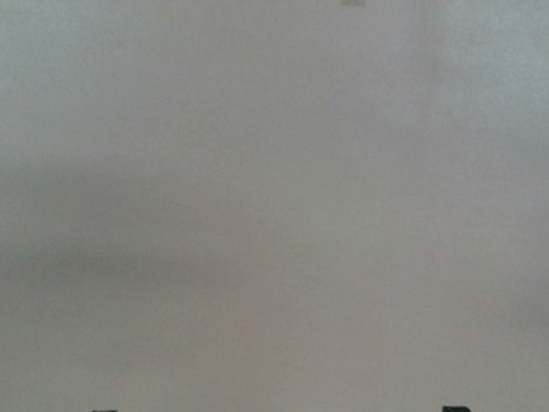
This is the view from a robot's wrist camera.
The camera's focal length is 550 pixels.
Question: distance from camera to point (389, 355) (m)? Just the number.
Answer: 0.604

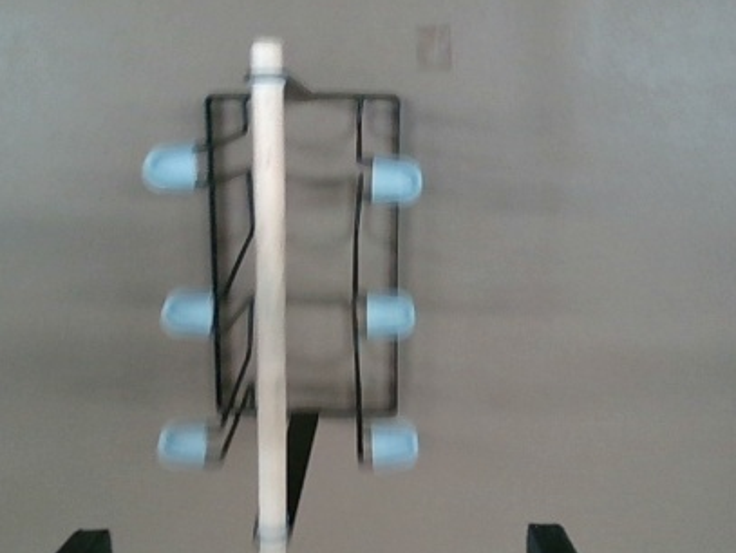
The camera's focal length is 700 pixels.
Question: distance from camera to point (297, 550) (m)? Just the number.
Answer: 0.537

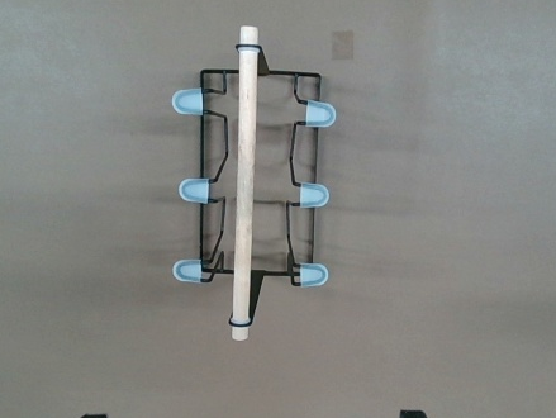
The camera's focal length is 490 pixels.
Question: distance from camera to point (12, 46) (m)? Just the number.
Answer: 0.549

